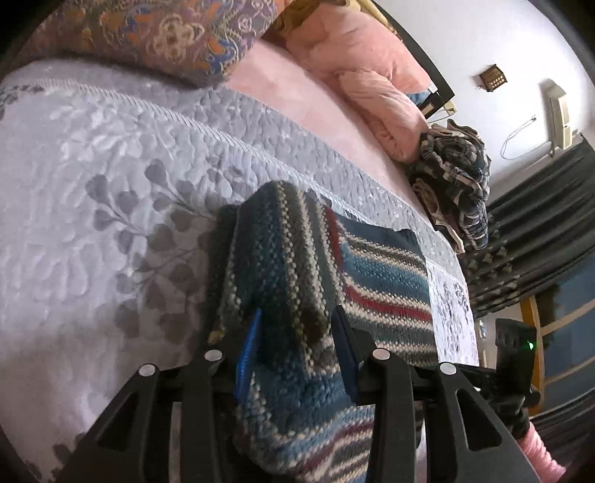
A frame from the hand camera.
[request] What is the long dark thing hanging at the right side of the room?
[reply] It looks like a dark curtain.
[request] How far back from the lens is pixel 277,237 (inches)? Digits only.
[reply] 5.2
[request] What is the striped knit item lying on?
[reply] The grey bedspread
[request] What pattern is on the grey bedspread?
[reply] Leafy branches
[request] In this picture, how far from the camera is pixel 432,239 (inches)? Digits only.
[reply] 23.6
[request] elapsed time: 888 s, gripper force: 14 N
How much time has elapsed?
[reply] The elapsed time is 888 s.
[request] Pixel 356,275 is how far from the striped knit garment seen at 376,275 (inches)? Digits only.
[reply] 0.9
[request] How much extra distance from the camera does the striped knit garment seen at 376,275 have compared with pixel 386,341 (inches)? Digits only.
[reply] 1.1
